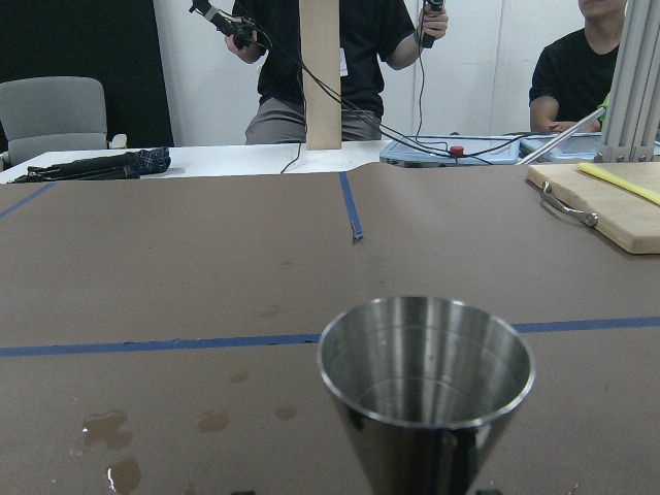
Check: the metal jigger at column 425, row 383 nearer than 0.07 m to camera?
No.
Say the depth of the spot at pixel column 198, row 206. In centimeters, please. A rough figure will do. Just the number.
56
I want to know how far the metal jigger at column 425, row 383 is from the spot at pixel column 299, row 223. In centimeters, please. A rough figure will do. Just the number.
38
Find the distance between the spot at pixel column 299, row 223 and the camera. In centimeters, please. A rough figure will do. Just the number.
51
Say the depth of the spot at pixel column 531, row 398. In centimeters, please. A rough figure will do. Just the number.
26
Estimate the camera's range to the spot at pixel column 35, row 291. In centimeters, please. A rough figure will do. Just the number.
39
